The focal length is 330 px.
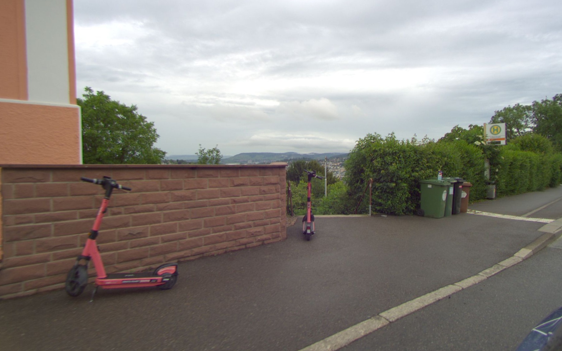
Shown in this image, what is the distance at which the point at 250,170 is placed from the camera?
5548 mm

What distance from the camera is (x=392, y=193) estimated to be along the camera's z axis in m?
8.82

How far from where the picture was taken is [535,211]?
10578mm

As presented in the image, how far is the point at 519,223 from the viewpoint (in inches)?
314

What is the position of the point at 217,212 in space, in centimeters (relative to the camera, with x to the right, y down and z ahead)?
(-97, 55, 506)

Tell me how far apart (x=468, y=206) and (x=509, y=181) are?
7501 mm

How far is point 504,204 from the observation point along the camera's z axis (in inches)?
492

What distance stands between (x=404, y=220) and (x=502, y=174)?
416 inches

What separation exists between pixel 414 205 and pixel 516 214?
3338 millimetres

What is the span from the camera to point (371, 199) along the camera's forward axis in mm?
9117

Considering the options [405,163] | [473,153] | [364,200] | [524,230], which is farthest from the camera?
[473,153]

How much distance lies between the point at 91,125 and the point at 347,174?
2087 centimetres

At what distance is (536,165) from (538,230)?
17216mm

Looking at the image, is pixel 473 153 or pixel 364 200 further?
pixel 473 153

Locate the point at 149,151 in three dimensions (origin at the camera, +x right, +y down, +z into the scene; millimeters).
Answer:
(-10769, -1888, 26756)

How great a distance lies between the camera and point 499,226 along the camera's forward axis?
7.54m

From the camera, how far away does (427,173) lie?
9.06 metres

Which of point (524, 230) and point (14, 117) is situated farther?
point (524, 230)

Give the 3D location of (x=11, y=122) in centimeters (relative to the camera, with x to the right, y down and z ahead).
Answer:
(-399, -75, 481)

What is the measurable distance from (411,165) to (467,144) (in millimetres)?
5655

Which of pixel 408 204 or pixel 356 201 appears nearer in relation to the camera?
pixel 408 204

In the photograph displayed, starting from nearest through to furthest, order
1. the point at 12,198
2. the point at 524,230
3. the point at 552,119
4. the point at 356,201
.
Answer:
the point at 12,198 → the point at 524,230 → the point at 356,201 → the point at 552,119

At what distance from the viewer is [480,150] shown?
42.2ft
